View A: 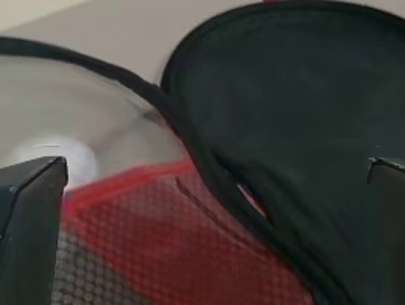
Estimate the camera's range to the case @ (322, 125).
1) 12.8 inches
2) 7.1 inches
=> 1) 12.8 inches
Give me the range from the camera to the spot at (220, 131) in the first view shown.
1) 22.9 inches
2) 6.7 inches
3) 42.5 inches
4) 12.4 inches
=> 4) 12.4 inches
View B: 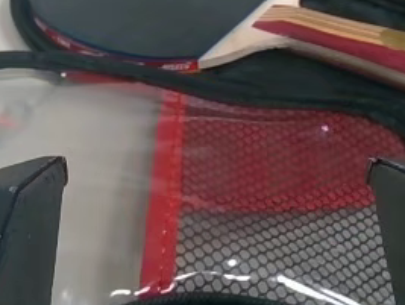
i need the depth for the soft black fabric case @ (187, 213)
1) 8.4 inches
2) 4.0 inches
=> 1) 8.4 inches
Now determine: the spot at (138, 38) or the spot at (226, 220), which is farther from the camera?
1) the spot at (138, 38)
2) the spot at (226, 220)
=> 1) the spot at (138, 38)
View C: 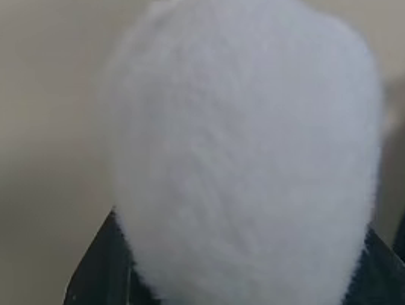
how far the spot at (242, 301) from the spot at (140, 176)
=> 0.6 inches
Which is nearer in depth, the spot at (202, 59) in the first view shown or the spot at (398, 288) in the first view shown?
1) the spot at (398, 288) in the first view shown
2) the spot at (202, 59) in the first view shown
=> 1) the spot at (398, 288) in the first view shown
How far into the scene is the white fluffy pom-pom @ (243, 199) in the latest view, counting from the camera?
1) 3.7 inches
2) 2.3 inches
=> 2) 2.3 inches
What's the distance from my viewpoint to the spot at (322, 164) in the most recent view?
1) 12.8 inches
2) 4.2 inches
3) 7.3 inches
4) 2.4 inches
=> 4) 2.4 inches
